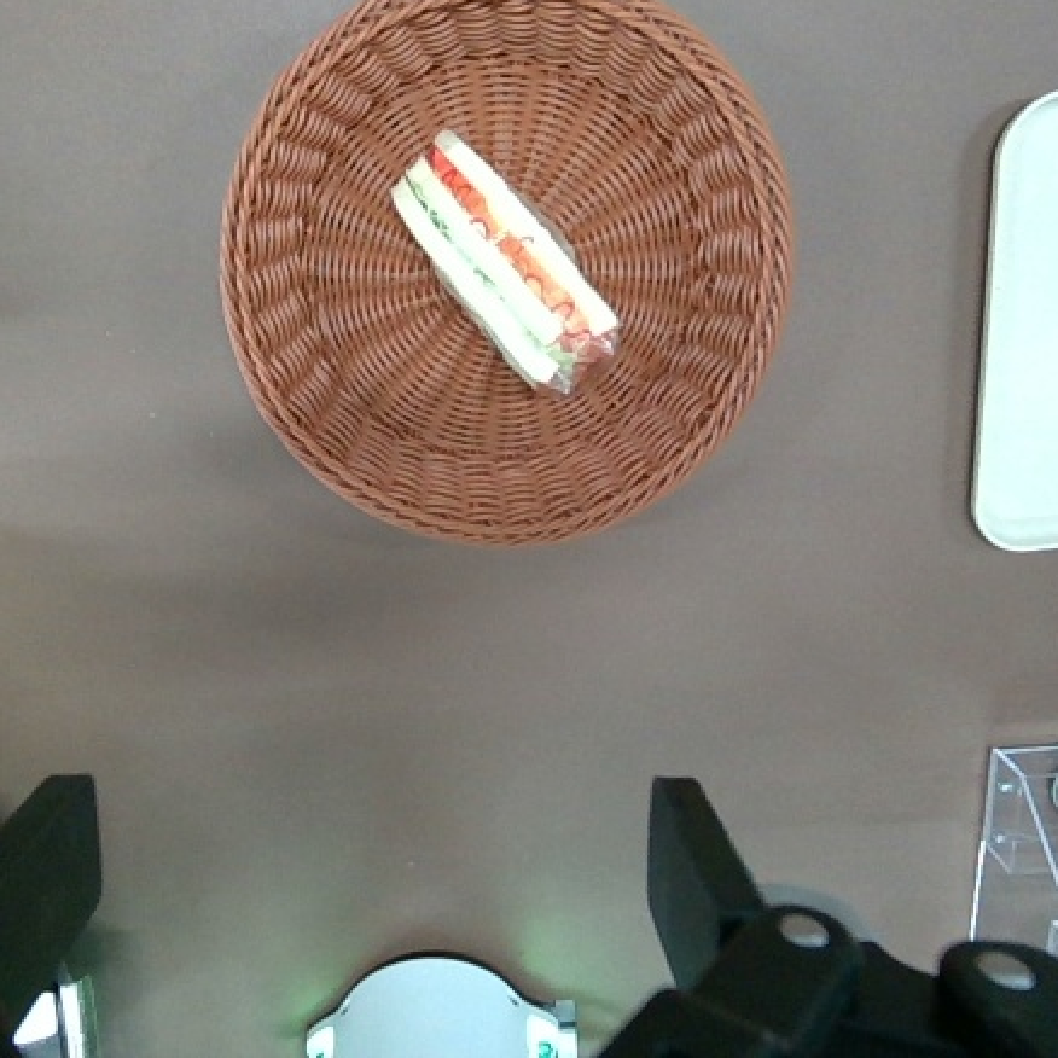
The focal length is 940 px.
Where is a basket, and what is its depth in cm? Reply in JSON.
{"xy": [619, 121], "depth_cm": 49.7}
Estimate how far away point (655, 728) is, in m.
0.624
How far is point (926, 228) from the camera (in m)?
0.525
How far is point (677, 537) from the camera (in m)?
0.582
